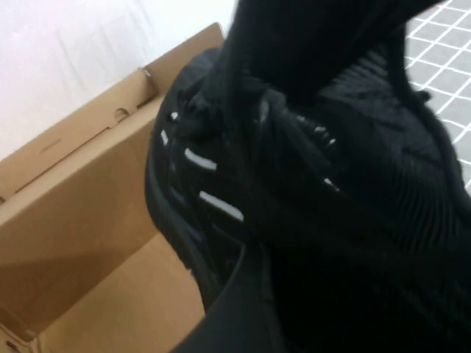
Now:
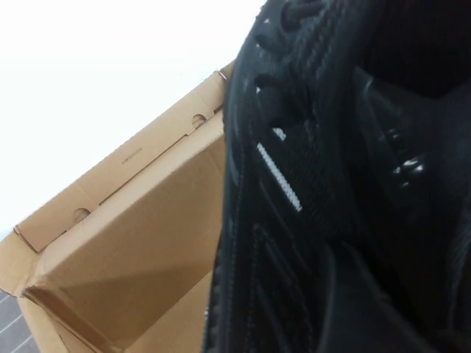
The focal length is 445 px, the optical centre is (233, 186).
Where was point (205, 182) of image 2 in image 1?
[125, 171]
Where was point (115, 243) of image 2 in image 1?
[33, 227]
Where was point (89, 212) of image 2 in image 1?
[4, 199]
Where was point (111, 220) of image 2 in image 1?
[29, 204]
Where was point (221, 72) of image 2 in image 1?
[145, 69]
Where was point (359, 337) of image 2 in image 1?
on the gripper
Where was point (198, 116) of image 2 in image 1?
[120, 110]
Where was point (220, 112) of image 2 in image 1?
[143, 107]
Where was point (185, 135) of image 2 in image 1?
[107, 128]
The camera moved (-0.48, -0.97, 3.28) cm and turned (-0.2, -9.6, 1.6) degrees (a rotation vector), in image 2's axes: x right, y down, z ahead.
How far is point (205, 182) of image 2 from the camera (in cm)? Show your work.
Match in image 1: (125, 171)
Lens distortion: small
Corrected for the turn = (125, 171) rotated by (0.2, 9.6, -1.6) degrees = (201, 172)
Parallax in y = 172 − 182 = -10 px
Pixels from centre = 172 − 186 = -14 px
Depth = (focal length × move down − pixels from centre × move ahead) ÷ parallax = (445 × (-0.97) − (-14) × 3.28) ÷ (-10) = (-431.65 − (-45.92)) ÷ (-10) = -385.73 ÷ (-10) = 38.6 cm
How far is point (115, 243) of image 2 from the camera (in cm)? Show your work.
Match in image 1: (33, 227)
Lens distortion: small
Corrected for the turn = (33, 227) rotated by (0.2, 9.6, -1.6) degrees = (118, 227)
Parallax in y = 227 − 243 = -16 px
Pixels from centre = 227 − 186 = 41 px
Depth = (focal length × move down − pixels from centre × move ahead) ÷ parallax = (445 × (-0.97) − 41 × 3.28) ÷ (-16) = (-431.65 − 134.48) ÷ (-16) = -566.13 ÷ (-16) = 35.4 cm
